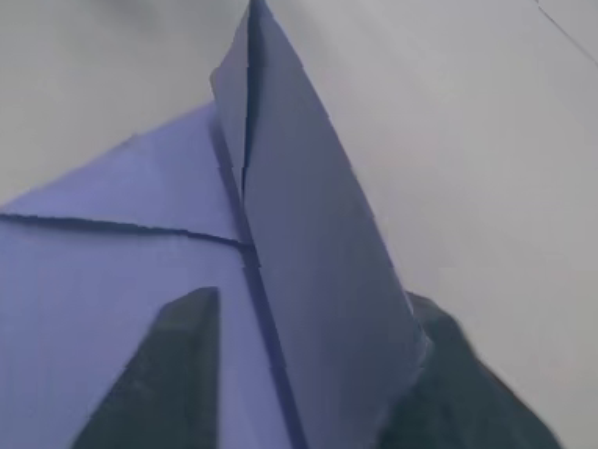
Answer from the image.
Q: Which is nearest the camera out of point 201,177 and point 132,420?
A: Point 132,420.
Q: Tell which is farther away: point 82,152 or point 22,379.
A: Point 82,152.
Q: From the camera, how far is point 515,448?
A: 6.5 cm.
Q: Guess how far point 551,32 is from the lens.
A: 31.7 cm.
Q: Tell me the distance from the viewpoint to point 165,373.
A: 6.9 cm.
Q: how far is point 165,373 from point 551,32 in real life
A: 30.6 cm.
